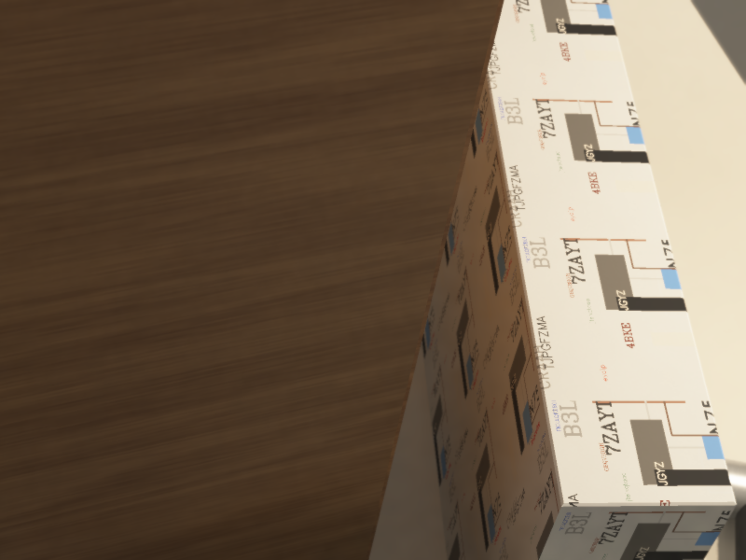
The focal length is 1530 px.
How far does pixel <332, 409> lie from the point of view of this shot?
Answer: 462 millimeters
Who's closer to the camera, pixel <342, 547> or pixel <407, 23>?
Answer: Pixel <407, 23>
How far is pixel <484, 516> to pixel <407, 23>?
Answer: 311 millimeters
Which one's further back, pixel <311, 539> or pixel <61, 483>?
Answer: Pixel <311, 539>
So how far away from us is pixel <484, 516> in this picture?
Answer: 611 millimeters
